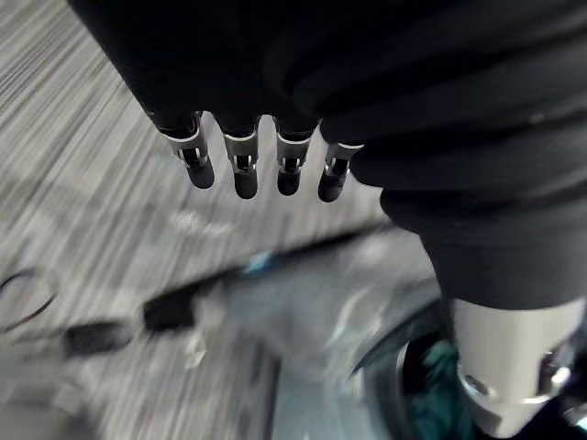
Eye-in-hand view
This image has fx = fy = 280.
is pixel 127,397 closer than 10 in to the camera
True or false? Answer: false
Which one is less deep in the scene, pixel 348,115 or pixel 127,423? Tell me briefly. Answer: Pixel 348,115 is closer.
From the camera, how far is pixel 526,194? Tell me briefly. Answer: Roughly 2.5 in.
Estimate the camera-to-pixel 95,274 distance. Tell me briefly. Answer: About 21.1 in from the camera.
